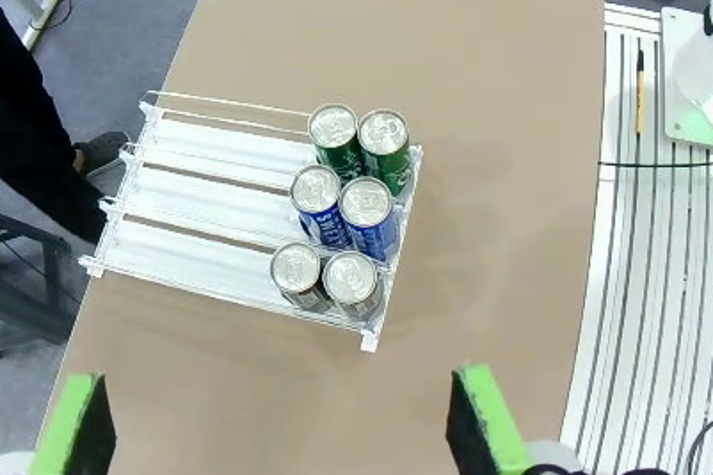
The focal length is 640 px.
The width of the blue can at pixel (368, 203) is 4.8 centimetres.
